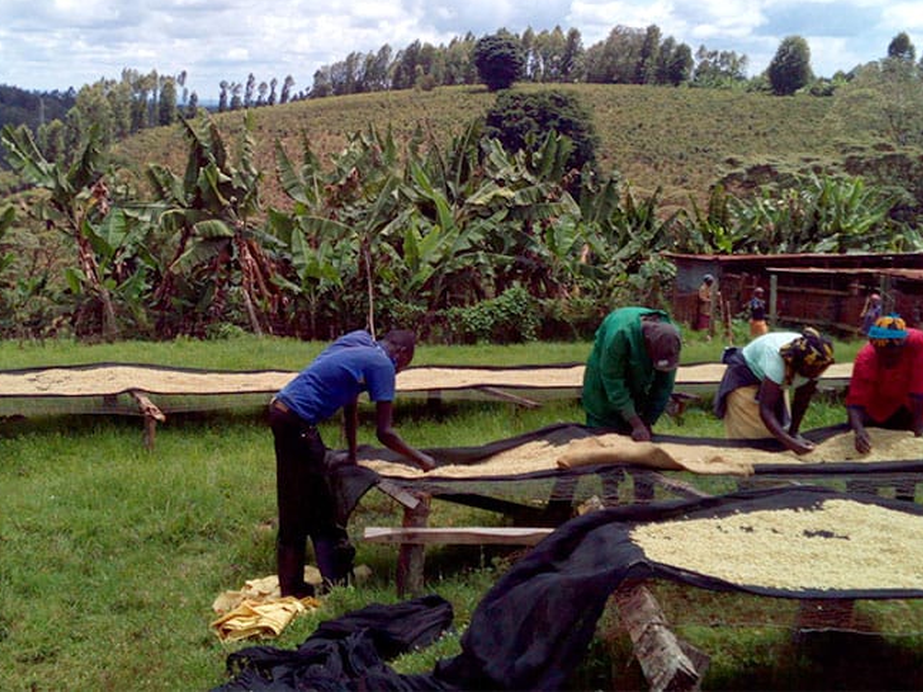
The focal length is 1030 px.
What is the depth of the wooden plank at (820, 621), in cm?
381.6
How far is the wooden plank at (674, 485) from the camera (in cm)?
509.0
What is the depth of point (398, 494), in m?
5.195
